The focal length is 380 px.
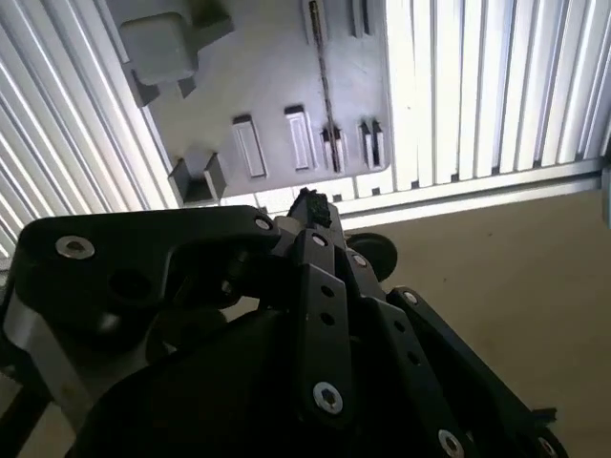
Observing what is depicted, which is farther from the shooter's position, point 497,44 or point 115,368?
point 497,44

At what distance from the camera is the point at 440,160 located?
0.367 meters

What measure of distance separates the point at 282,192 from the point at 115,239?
31.0 centimetres

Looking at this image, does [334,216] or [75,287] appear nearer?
[75,287]

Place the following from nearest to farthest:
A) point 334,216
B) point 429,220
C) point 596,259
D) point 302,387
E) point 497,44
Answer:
point 302,387, point 334,216, point 497,44, point 429,220, point 596,259

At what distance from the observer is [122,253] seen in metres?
0.075

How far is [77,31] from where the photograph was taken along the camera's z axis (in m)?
0.302

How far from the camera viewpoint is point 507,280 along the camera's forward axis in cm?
149.6

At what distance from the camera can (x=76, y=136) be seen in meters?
0.351

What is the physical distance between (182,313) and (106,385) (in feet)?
0.096

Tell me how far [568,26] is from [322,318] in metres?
0.353

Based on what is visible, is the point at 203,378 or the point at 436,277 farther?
the point at 436,277

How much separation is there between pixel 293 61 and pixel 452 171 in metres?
0.190

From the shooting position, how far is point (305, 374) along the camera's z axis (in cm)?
6.4

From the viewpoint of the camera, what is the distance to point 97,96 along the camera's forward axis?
13.07 inches

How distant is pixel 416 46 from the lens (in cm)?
31.1

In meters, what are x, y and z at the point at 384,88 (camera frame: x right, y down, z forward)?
(0.068, -0.120, 0.321)

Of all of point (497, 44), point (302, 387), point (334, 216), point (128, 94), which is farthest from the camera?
point (128, 94)

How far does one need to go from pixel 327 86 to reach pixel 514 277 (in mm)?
1455

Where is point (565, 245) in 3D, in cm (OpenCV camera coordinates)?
(97.7, 6.5, 139.8)

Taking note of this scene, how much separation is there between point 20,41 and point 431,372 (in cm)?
39.0

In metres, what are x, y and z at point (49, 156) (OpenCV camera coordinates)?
(-0.246, -0.070, 0.360)

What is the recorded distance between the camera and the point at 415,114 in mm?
343
